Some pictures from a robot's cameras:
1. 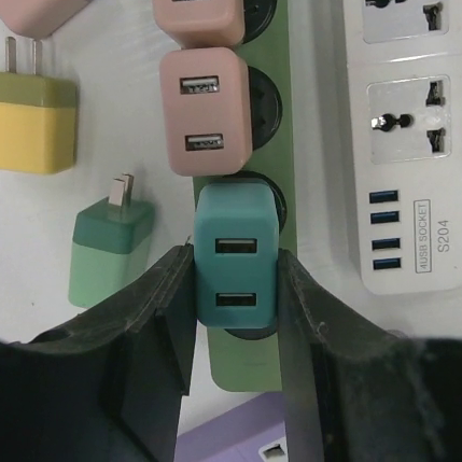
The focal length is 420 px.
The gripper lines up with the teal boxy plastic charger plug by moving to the left.
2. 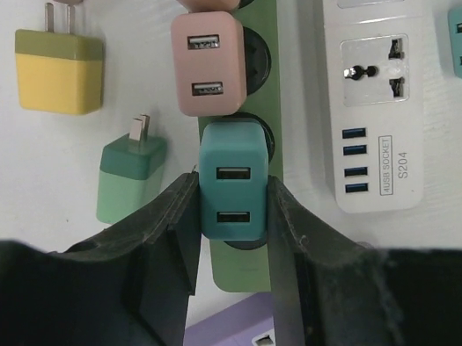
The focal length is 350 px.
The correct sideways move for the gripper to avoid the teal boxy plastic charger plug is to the right.
